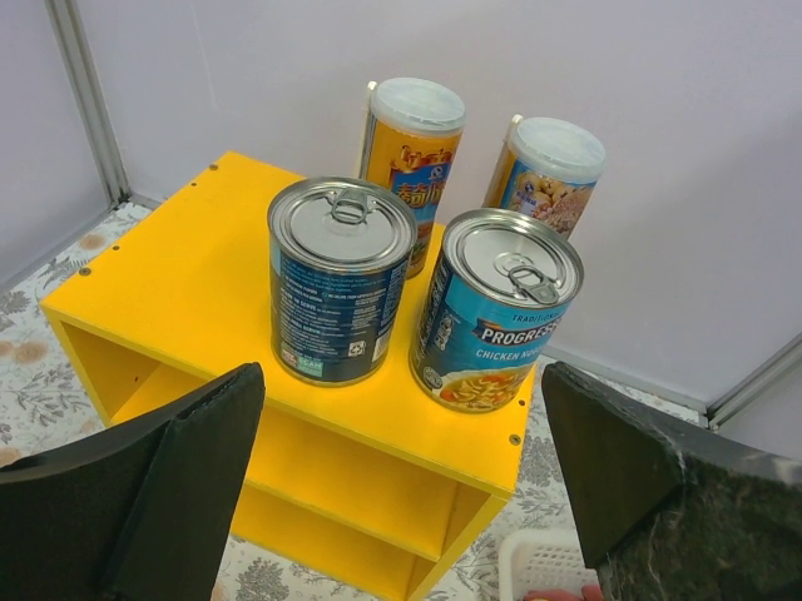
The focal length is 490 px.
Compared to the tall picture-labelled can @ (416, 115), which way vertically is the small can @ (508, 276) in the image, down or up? down
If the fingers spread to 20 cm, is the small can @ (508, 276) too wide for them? nope
